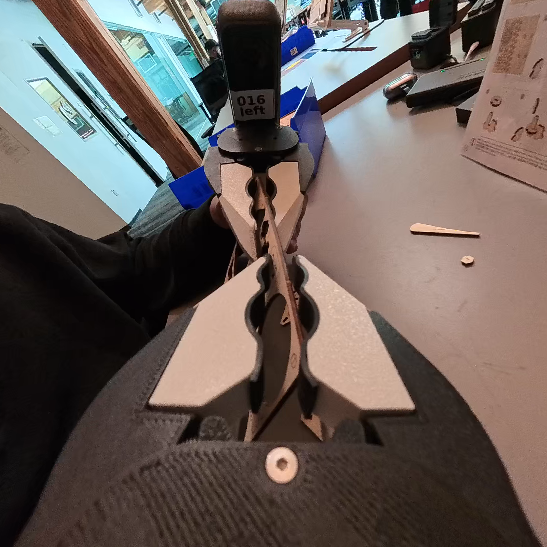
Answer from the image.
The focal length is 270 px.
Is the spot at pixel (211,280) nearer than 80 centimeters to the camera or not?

Yes

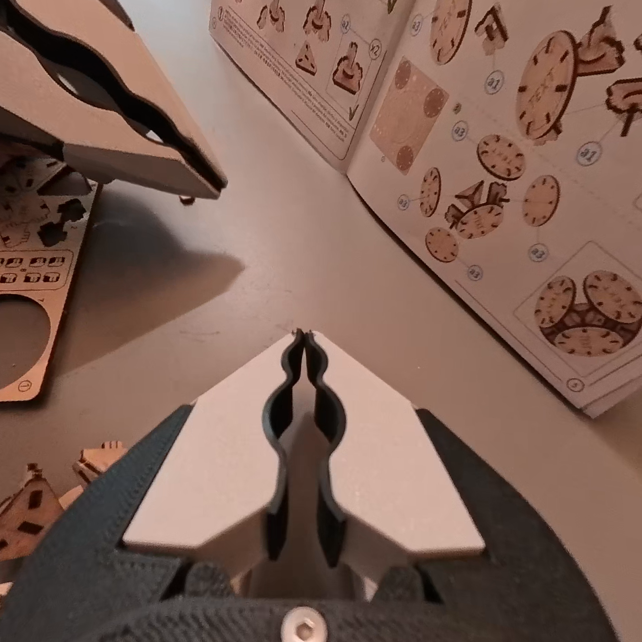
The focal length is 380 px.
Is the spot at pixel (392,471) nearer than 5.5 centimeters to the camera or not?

No

